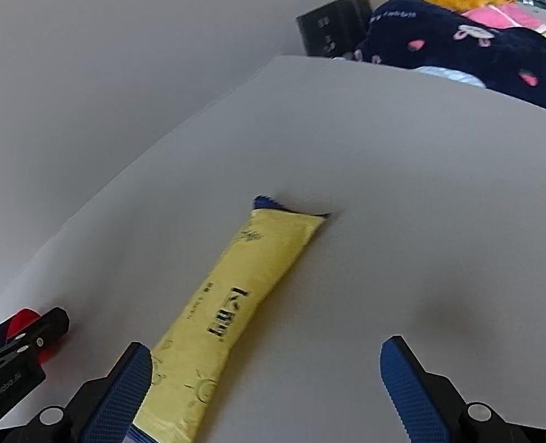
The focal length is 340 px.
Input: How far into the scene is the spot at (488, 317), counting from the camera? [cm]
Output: approximately 12.6 cm
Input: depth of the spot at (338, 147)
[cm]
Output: approximately 23.3 cm
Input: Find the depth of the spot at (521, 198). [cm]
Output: approximately 16.0 cm
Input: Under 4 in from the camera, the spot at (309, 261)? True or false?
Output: false
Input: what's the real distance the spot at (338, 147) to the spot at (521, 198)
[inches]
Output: approximately 5.1 in
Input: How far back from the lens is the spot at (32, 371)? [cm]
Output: approximately 12.6 cm
